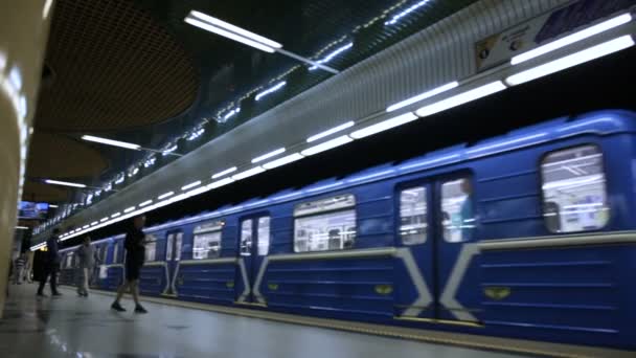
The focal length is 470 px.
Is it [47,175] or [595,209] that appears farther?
[47,175]

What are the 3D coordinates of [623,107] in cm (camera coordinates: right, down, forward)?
(440, -103, 677)

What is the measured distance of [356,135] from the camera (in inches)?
273

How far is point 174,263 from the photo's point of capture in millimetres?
11094

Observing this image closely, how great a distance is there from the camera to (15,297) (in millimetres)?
10227

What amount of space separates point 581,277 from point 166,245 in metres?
9.88

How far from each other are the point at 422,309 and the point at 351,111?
2.92 m

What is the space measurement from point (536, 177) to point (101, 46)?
5107mm

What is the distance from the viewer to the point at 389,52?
6.14 meters

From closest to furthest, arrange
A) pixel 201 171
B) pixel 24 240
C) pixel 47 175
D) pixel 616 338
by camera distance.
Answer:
1. pixel 616 338
2. pixel 201 171
3. pixel 47 175
4. pixel 24 240

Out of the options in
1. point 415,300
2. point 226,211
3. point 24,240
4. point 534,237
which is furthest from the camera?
point 24,240

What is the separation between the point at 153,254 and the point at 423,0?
9984 millimetres

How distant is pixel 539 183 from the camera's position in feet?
13.8

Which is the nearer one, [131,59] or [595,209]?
[595,209]

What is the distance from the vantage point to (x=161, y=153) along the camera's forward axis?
41.0ft

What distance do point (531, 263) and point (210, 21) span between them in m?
4.01

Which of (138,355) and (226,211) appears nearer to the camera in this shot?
(138,355)

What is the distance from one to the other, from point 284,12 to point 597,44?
321 cm

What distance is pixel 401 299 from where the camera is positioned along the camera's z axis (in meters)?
5.21

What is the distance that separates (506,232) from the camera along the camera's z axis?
4.36 metres

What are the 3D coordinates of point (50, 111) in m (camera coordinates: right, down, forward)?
(-4.81, -1.21, 8.48)

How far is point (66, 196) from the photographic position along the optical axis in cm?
2044

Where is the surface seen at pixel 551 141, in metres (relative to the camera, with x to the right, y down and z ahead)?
(2.08, -0.33, 4.18)
